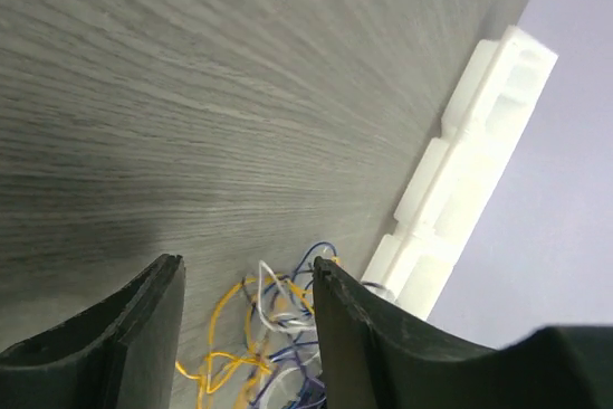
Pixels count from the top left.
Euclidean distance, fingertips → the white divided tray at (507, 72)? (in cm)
Around 44 centimetres to the white divided tray.
